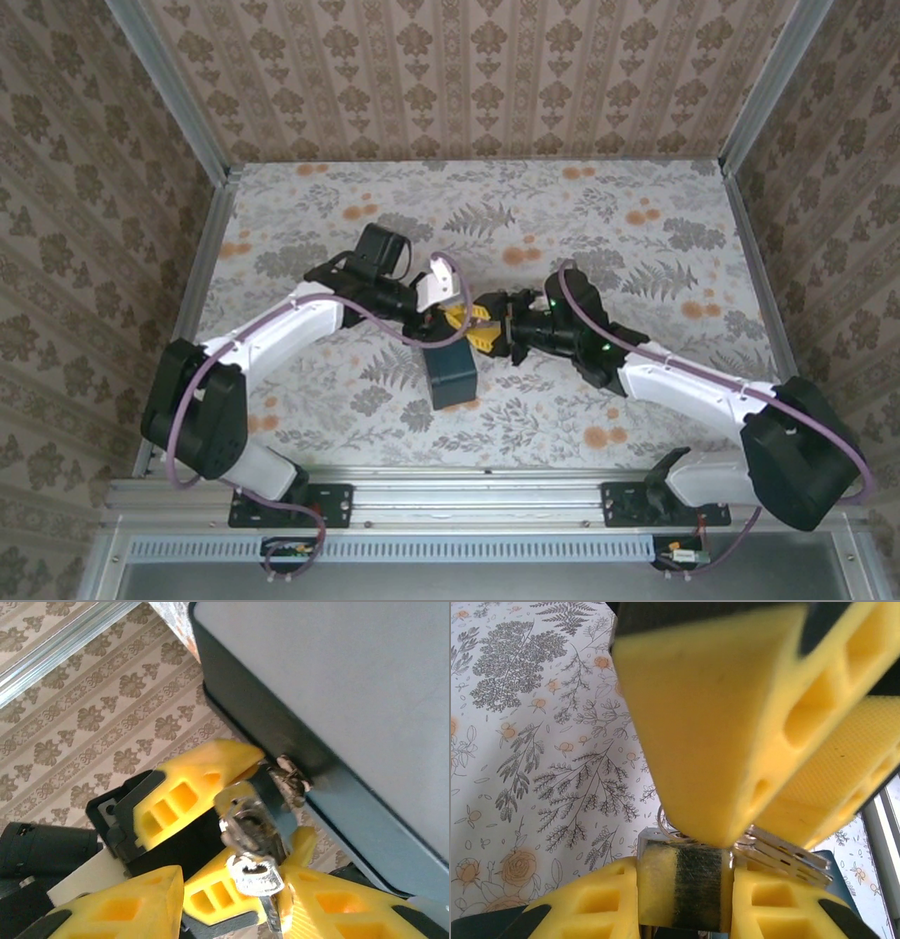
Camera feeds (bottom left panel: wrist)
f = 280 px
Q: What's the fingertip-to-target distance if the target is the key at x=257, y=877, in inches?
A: about 0.5 in
